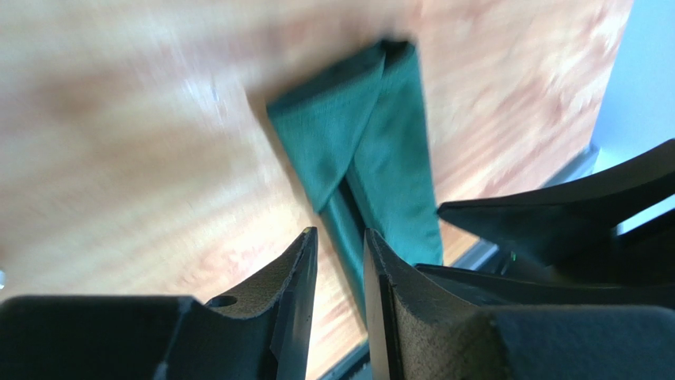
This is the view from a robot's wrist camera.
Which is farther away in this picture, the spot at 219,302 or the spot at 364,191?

the spot at 364,191

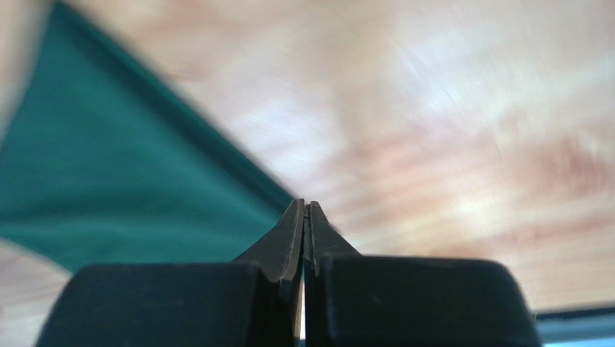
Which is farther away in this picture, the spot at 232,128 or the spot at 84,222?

the spot at 84,222

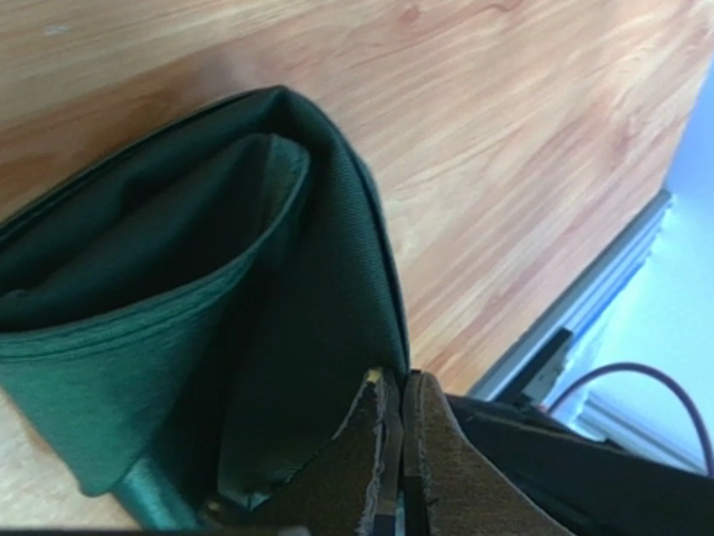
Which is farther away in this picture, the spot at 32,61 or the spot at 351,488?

the spot at 32,61

